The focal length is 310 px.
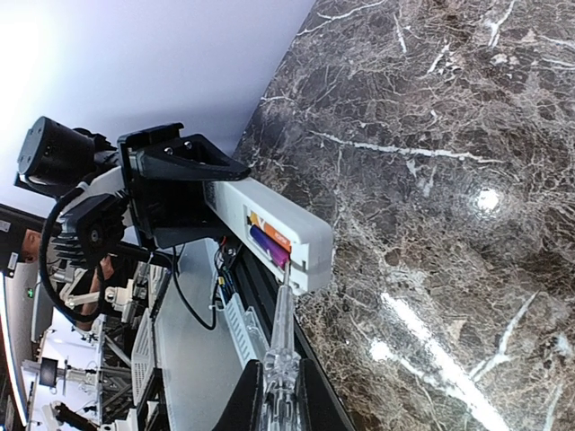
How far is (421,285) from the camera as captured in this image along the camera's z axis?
218mm

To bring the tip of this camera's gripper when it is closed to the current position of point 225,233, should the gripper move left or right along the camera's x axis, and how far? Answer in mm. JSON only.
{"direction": "left", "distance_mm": 40}

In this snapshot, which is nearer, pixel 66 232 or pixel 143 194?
pixel 66 232

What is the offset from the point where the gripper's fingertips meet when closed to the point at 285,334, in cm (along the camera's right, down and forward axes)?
(0.2, -1.1, 0.9)

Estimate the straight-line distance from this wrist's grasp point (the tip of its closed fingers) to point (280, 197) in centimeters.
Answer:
9.7

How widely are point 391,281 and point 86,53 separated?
0.674 metres

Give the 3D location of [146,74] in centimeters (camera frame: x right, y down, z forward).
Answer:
(-27.6, -29.8, 55.8)

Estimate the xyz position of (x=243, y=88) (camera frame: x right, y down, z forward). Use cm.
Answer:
(-7.9, -28.2, 63.7)

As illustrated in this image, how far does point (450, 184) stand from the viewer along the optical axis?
0.219 metres

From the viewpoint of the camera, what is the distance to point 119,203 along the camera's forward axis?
0.651 ft

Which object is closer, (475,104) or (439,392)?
(439,392)

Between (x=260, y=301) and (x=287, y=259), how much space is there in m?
0.277

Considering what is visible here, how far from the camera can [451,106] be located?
9.11 inches

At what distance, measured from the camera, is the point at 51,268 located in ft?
2.482

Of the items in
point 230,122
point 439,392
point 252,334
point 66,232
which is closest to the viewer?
point 66,232

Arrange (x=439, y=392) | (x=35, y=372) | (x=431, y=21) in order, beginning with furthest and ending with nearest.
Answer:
(x=35, y=372)
(x=431, y=21)
(x=439, y=392)

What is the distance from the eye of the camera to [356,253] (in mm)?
288

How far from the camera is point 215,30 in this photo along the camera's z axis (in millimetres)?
560

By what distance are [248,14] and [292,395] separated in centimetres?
69.1

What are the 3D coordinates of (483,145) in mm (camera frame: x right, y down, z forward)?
(159, -55, 199)

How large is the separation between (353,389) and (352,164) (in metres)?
0.229

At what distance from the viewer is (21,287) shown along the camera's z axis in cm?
382.8

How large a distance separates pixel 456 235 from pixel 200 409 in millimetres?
498

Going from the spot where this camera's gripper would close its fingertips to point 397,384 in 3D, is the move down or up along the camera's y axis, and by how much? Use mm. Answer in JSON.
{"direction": "down", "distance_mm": 80}

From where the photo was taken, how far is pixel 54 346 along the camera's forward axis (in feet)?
8.906

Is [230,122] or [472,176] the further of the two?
[230,122]

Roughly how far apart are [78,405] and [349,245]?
11.702 feet
